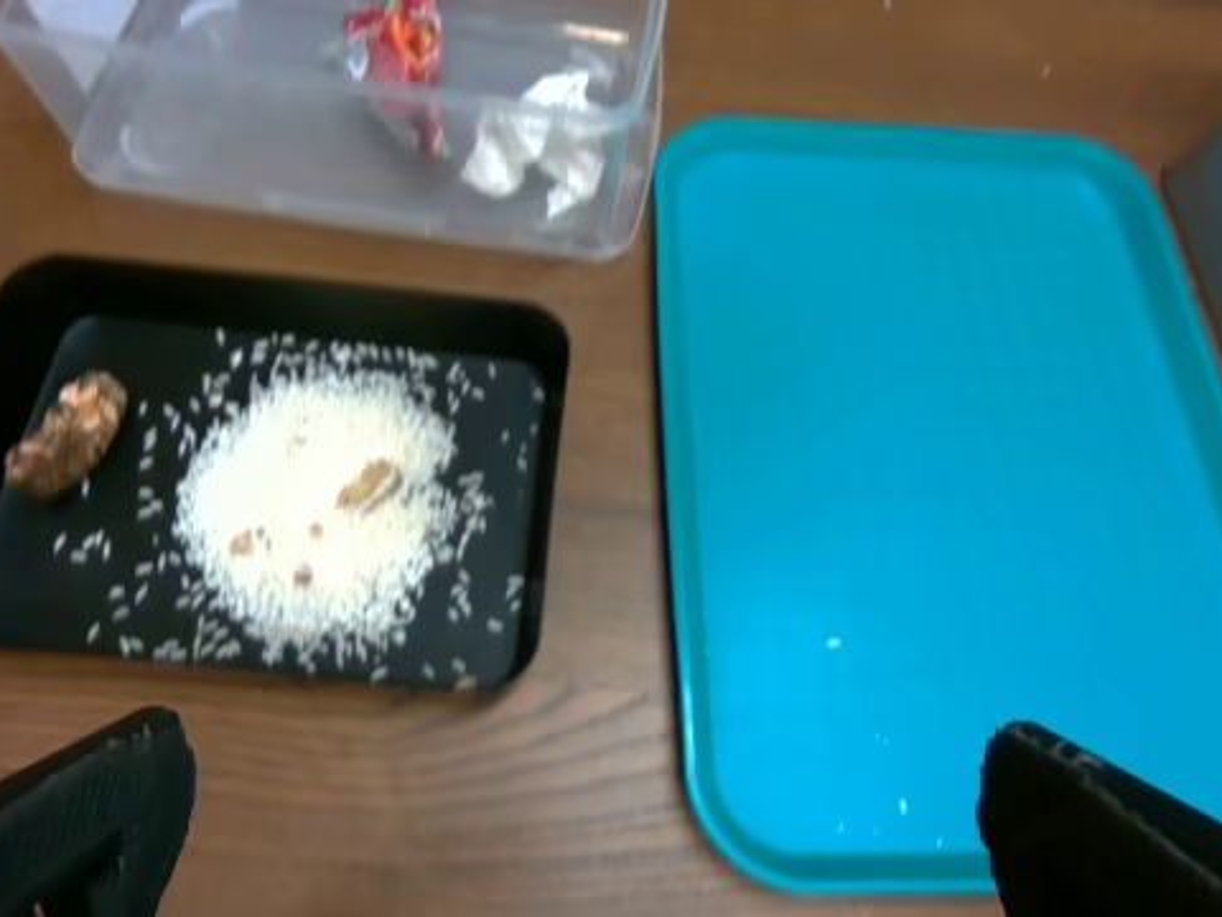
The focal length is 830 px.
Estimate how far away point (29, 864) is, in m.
0.068
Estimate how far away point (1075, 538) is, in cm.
41.0
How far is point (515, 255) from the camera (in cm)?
45.9
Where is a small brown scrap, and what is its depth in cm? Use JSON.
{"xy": [59, 454], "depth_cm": 36.3}
